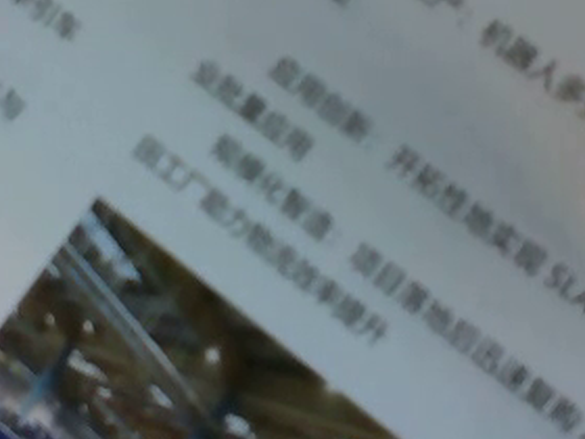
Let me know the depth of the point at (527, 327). about 5.2 in
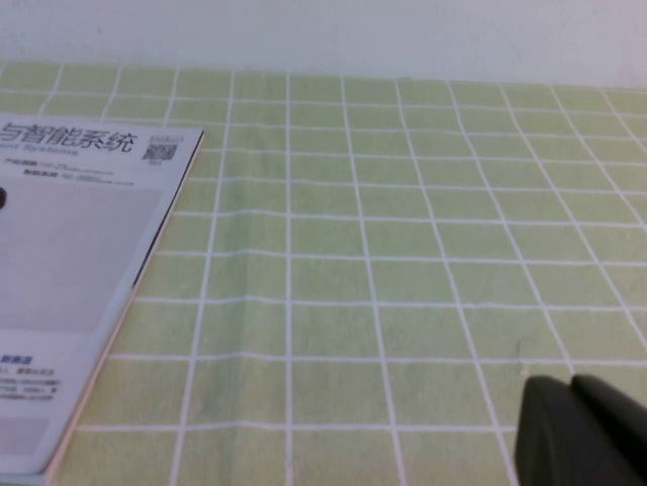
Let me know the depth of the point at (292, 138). about 19.0 in
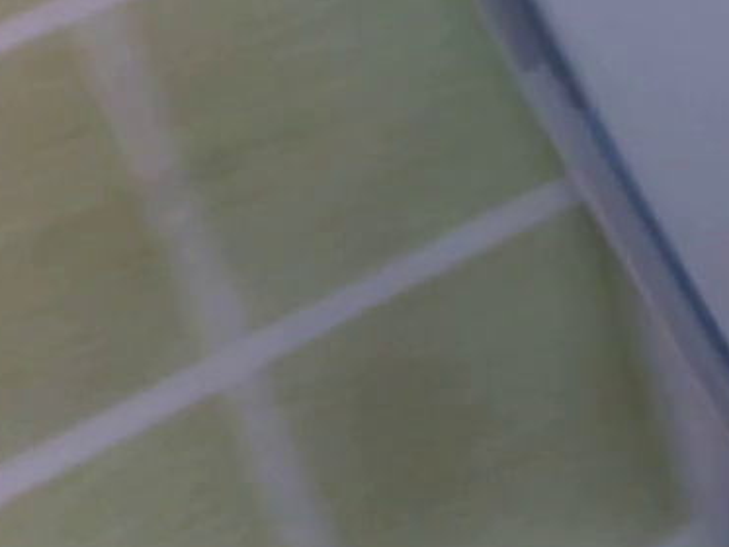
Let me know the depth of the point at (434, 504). about 5.7 in
